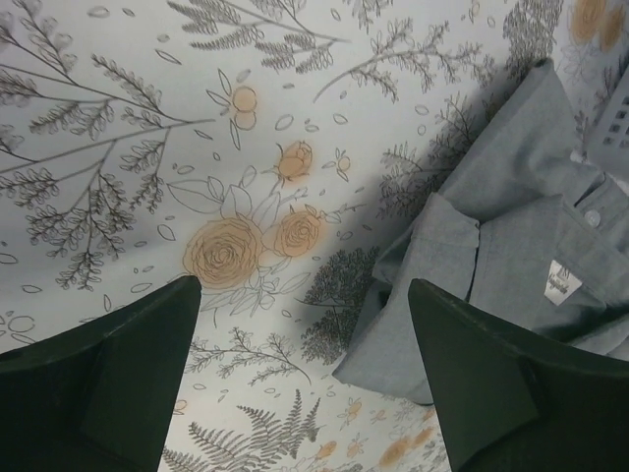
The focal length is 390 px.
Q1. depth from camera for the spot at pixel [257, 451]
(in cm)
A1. 26.8 centimeters from the camera.

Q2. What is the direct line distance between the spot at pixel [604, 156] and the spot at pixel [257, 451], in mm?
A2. Just about 352 millimeters.

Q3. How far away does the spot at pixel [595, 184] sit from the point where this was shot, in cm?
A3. Roughly 25.5 centimeters from the viewpoint.

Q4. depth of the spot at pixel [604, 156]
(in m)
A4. 0.308 meters, roughly.

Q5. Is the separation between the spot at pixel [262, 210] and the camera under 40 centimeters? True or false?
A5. true

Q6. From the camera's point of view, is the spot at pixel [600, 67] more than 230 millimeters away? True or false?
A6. true

